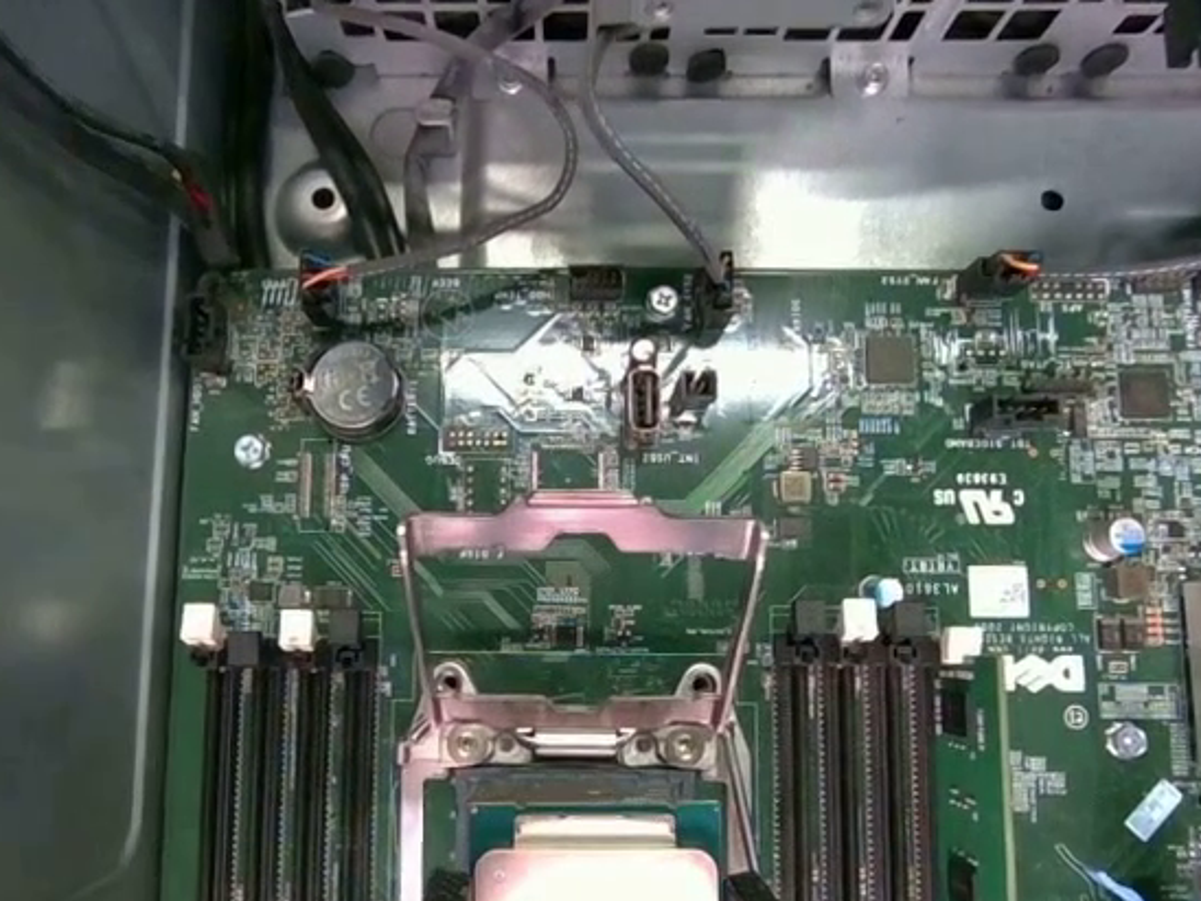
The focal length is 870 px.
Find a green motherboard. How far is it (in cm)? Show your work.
Position in the image: (936, 454)
Opposite edges: (183, 617), (1184, 667)
Apparent size = sqrt((1184 - 183)**2 + (667 - 617)**2) = 1002 px
True size ~ 21.6 cm
Depth = focal length * true size / apparent size = 870 * 21.6 / 1002 = 18.8 cm
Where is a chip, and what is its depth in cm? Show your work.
Position in the image: (1147, 384)
Opposite edges: (1118, 393), (1173, 393)
Apparent size = 1173 - 1118 = 55 px
True size ~ 1.2 cm
Depth = focal length * true size / apparent size = 870 * 1.2 / 55 = 19.0 cm
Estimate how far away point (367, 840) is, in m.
0.187
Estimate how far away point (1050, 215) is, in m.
0.217
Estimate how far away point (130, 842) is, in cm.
18.2
